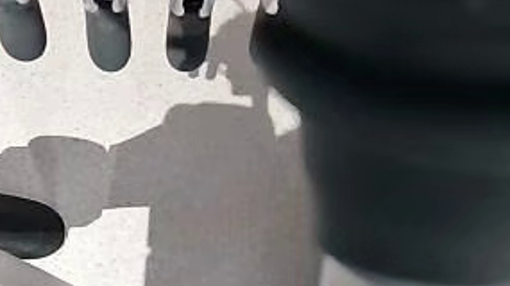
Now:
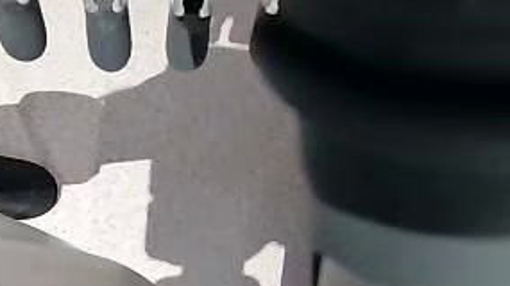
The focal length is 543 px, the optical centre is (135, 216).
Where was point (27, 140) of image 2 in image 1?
[38, 181]
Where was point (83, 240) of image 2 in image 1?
[87, 283]
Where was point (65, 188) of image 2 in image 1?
[72, 230]
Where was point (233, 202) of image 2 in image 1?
[235, 253]
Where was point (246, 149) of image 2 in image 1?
[249, 201]
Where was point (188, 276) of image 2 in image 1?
out of view
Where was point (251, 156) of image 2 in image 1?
[254, 209]
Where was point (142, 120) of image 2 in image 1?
[150, 168]
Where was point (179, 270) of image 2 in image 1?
out of view
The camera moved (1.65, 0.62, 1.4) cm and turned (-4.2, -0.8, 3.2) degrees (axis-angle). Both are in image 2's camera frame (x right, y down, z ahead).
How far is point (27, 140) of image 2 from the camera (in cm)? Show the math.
Match in image 1: (38, 181)
Lens distortion: small
Corrected for the turn = (38, 181) rotated by (4.2, 0.8, -3.2) degrees = (42, 146)
Shift in x = 42 − 27 = 15 px
Pixels from centre = 42 − 135 = -93 px
Depth = (focal length × move right − pixels from centre × move ahead) ÷ shift = (543 × 1.65 − (-93) × 1.4) ÷ 15 = (895.95 − (-130.2)) ÷ 15 = 1026.15 ÷ 15 = 68.4 cm
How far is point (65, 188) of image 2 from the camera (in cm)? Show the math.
Match in image 1: (72, 230)
Lens distortion: small
Corrected for the turn = (72, 230) rotated by (4.2, 0.8, -3.2) degrees = (79, 193)
Shift in x = 79 − 65 = 14 px
Pixels from centre = 79 − 135 = -56 px
Depth = (focal length × move right − pixels from centre × move ahead) ÷ shift = (543 × 1.65 − (-56) × 1.4) ÷ 14 = (895.95 − (-78.4)) ÷ 14 = 974.35 ÷ 14 = 69.6 cm
